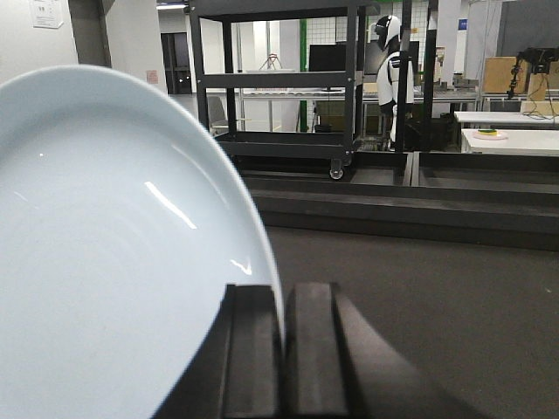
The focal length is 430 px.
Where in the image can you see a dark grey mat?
(437, 289)

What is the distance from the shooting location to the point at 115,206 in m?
0.190

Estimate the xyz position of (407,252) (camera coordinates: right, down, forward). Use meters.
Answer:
(0.282, 0.126, 0.948)

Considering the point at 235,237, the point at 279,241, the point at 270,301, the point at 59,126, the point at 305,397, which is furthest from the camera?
the point at 279,241

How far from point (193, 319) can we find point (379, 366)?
0.351 feet

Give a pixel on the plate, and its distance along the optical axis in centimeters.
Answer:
(114, 263), 18.6 centimeters

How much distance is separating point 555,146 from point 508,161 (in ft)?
1.480

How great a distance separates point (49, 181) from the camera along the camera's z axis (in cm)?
19.2

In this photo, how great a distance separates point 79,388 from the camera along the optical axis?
0.175m

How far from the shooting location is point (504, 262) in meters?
0.889

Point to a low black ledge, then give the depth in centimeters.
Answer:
[393, 210], 101.5 centimeters

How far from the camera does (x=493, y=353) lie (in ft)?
2.061

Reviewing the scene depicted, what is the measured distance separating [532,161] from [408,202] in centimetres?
90.1

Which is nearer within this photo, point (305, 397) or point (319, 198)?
point (305, 397)

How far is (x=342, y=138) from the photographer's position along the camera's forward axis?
1920 mm

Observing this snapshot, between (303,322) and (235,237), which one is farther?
(235,237)

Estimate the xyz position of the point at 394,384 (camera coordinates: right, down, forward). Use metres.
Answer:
(0.019, 0.031, 0.071)

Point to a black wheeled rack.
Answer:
[279,83]

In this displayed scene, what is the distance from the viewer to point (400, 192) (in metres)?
1.197

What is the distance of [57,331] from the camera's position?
0.178 meters
